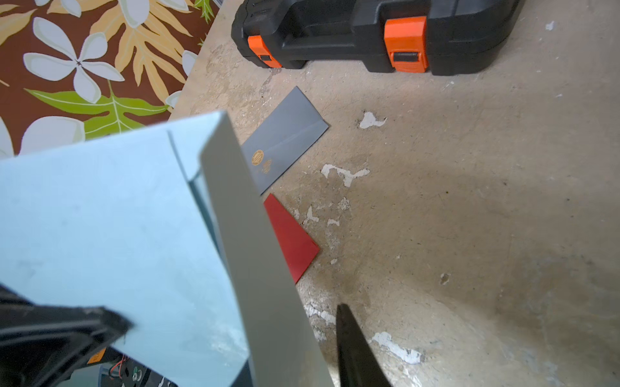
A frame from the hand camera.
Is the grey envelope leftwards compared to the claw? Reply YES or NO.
YES

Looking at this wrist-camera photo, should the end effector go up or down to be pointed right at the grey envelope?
Go up.

